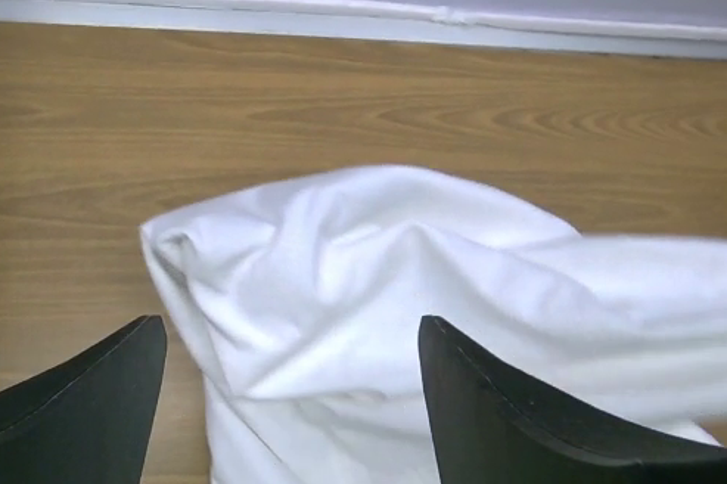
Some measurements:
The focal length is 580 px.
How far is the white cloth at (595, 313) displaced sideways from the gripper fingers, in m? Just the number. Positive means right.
0.159
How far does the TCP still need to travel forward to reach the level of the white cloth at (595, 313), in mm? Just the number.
96
